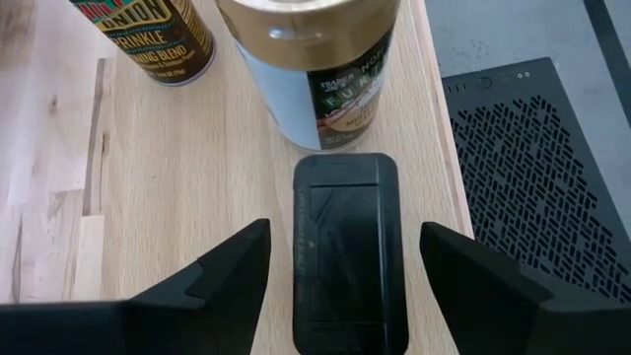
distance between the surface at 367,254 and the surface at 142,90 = 19 cm
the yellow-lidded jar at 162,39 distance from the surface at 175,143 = 6 cm
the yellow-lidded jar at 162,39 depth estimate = 17 cm
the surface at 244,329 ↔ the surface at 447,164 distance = 14 cm
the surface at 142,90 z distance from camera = 20 cm
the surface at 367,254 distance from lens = 9 cm
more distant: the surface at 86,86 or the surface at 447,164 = The surface at 86,86
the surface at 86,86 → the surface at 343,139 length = 38 cm
